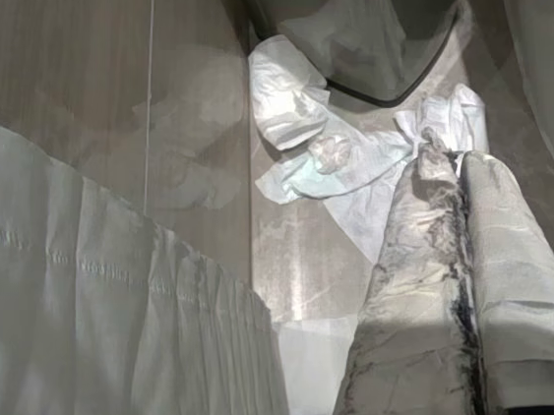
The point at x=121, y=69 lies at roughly 46 cm from the camera.
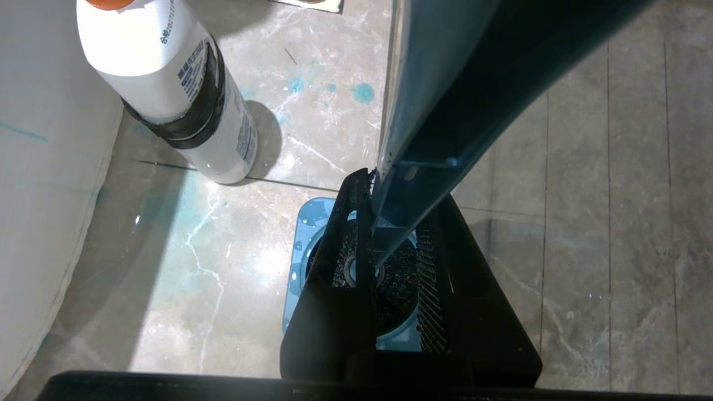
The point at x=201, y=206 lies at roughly 40 cm from the camera.
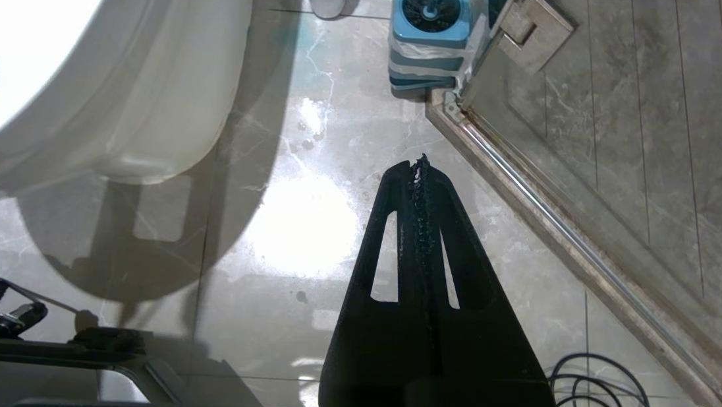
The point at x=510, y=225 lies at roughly 66 cm from the camera.
